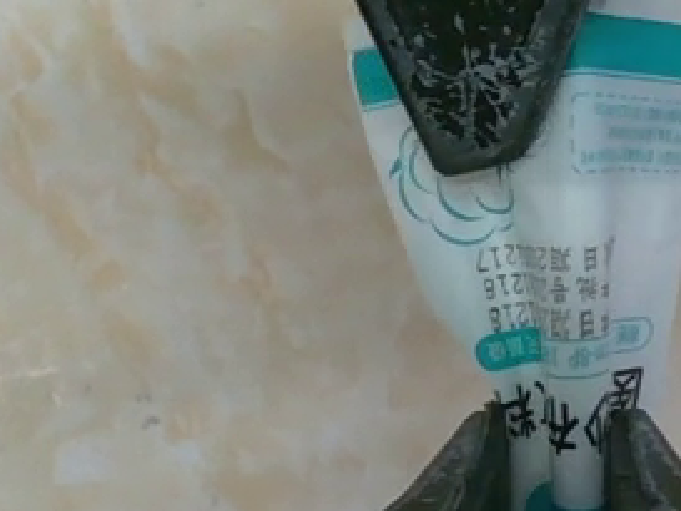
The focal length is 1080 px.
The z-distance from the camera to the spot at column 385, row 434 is 327 millimeters.
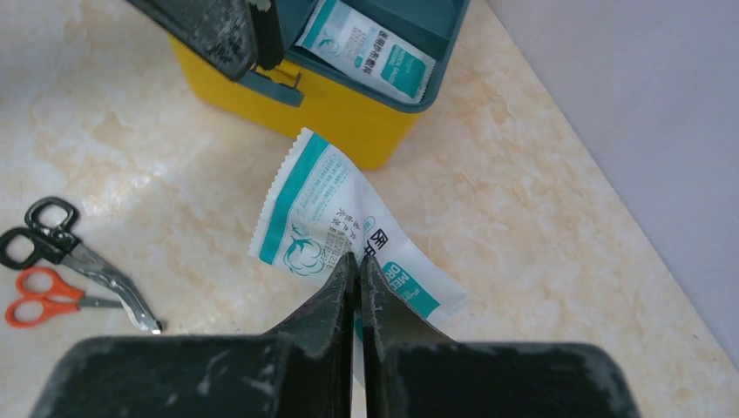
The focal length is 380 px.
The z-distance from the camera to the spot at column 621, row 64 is 379 millimeters.
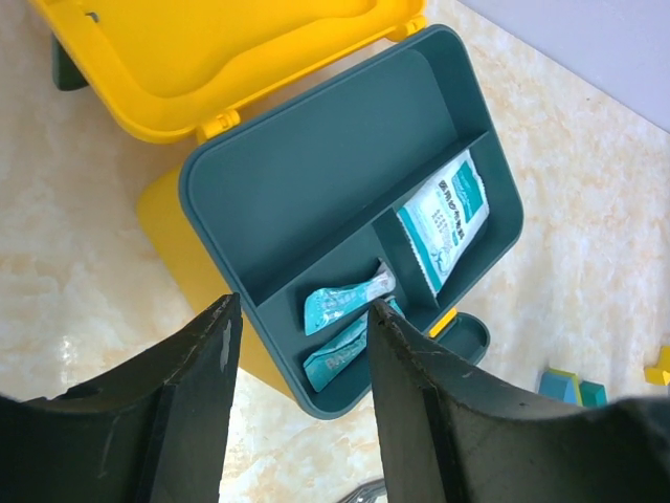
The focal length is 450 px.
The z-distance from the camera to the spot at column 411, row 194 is 283 millimeters.
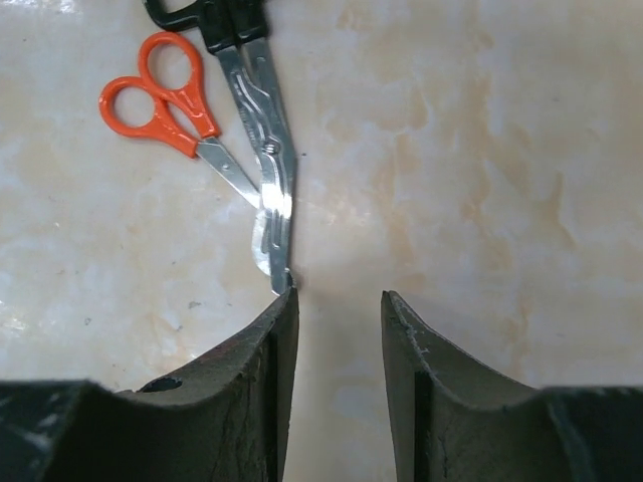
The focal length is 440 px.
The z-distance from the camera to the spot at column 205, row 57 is 176 millimeters.
